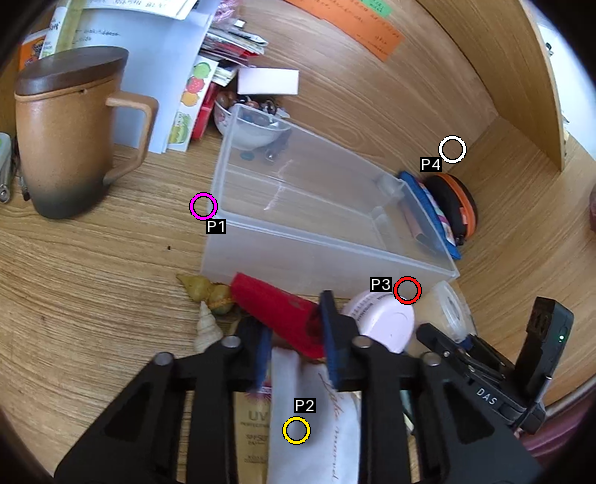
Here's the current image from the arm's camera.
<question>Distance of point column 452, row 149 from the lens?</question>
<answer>Close to 41.0 centimeters.</answer>
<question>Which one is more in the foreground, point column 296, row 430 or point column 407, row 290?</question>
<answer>It's point column 296, row 430.</answer>
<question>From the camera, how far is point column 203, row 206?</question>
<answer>Its depth is about 19.2 centimeters.</answer>
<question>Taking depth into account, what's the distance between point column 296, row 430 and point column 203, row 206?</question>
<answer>Approximately 18.4 centimeters.</answer>
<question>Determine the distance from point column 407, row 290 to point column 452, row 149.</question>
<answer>40.4 centimeters or so.</answer>
